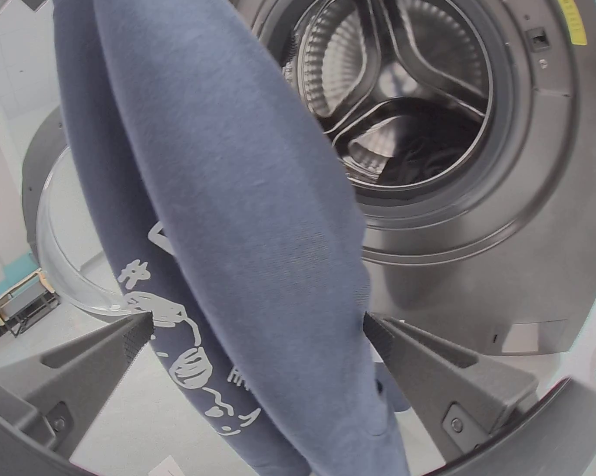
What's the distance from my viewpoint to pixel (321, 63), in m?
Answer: 0.458
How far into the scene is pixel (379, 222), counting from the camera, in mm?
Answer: 310
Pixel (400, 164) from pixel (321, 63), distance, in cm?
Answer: 31.9
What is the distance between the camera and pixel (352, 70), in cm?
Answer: 42.7
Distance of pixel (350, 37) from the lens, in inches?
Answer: 15.1
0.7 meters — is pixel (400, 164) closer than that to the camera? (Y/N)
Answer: Y
